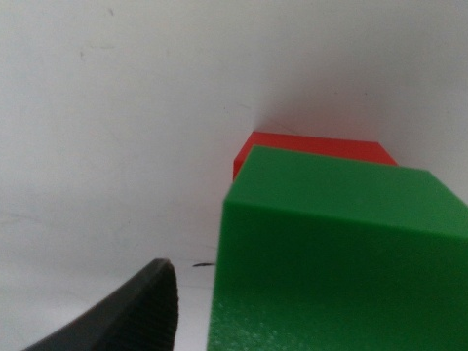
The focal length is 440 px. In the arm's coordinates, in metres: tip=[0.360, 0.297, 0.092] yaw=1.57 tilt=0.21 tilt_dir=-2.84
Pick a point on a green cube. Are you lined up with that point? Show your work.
Green cube: at (354, 258)
Where the gripper would land: (299, 238)
Error right in the image ≈ 0.010 m
Error up in the image ≈ 0.025 m, after correcting for the viewing angle (in raw pixels, the point is below the landing spot)
Image right, in the arm's axes = (cos(yaw), sin(yaw)) = (cos(1.57), sin(1.57)) = (0.001, 1.000)
Image up, in the arm's axes = (-sin(yaw), cos(yaw)) = (-1.000, 0.001)
Move = error right · image right + error up · image up = 0.010 · (0.001, 1.000) + 0.025 · (-1.000, 0.001) = (-0.025, 0.010) m
Target = tip + move = (0.360, 0.297) + (-0.025, 0.010) = (0.335, 0.307) m
Length of the move = √((-0.025)² + 0.010²) = 0.027 m
Lined up (within 0.02 m)? 0.027 ≥ 0.02, so no
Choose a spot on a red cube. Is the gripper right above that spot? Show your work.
Red cube: at (334, 147)
Where the gripper would land: (299, 238)
Error right in the image ≈ 0.012 m
Error up in the image ≈ 0.036 m
Image right, in the arm's axes = (cos(yaw), sin(yaw)) = (cos(1.57), sin(1.57)) = (0.001, 1.000)
Image up, in the arm's axes = (-sin(yaw), cos(yaw)) = (-1.000, 0.001)
Move = error right · image right + error up · image up = 0.012 · (0.001, 1.000) + 0.036 · (-1.000, 0.001) = (-0.036, 0.012) m
Target = tip + move = (0.360, 0.297) + (-0.036, 0.012) = (0.324, 0.309) m
Length of the move = √((-0.036)² + 0.012²) = 0.038 m
Lined up (within 0.02 m)? 0.038 ≥ 0.02, so no
